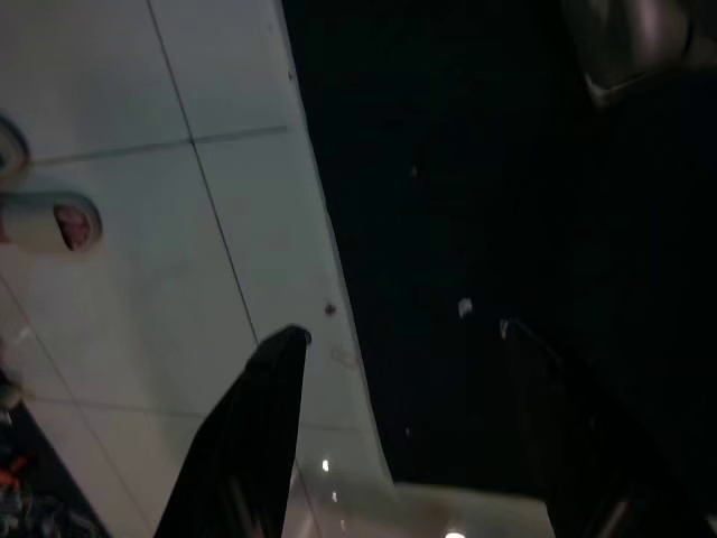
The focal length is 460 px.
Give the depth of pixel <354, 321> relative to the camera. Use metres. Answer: about 0.857 metres
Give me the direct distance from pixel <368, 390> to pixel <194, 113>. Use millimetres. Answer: about 614 millimetres
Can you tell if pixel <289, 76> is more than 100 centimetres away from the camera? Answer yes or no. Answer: no
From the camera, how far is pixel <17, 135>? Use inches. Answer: about 34.8 inches
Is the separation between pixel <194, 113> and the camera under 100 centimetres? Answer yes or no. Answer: yes
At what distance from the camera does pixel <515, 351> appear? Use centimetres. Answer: about 10.1 centimetres
